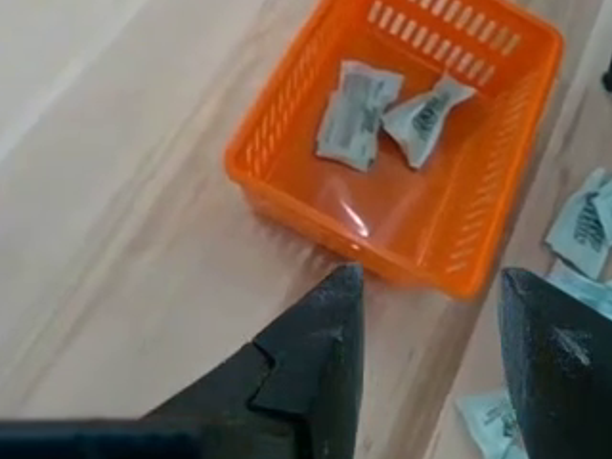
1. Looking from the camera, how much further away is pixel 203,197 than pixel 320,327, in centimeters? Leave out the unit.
20.6
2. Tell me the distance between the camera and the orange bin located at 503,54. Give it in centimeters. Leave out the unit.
30.6
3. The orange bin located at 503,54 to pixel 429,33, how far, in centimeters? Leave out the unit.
4.1
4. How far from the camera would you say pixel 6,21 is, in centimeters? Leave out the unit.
29.6
